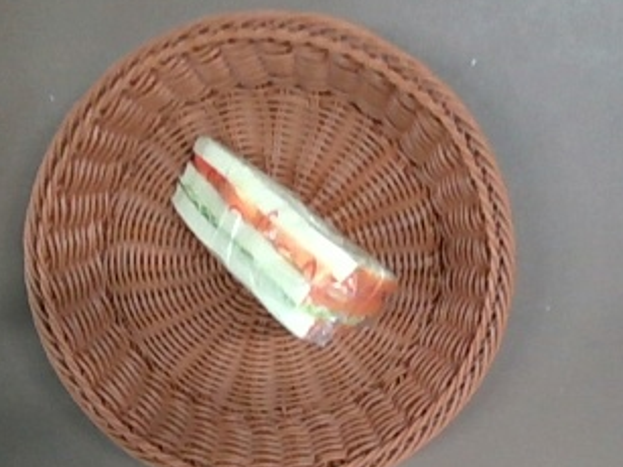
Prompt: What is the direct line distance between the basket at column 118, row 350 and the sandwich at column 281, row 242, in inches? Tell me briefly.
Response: Straight line: 6.4 in.

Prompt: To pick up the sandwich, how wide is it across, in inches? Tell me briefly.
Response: Approximately 2.2 in.

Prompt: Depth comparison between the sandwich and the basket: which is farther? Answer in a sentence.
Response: My answer is the basket.

